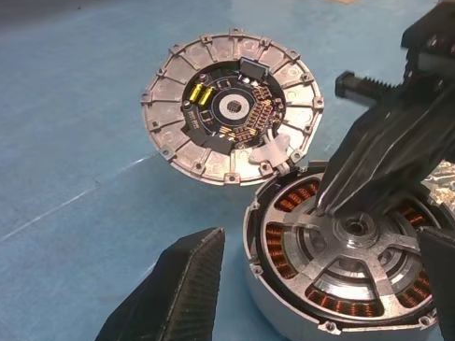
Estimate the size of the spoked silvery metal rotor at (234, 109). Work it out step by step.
True size ≈ 8.1 cm
Opposite edges: (156, 76), (309, 142)
Size in the image = √((309 - 156)² + (142 - 76)²) = 167 px
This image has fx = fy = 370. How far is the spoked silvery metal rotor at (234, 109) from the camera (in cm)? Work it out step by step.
Distance = focal length × true size / size in the image = 370 × 8.1 / 167 = 17.9 cm
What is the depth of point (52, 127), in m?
0.240
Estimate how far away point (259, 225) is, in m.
0.164
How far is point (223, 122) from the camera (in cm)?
18.3
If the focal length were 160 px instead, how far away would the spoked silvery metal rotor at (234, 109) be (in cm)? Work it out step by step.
Distance = focal length × true size / size in the image = 160 × 8.1 / 167 = 7.8 cm
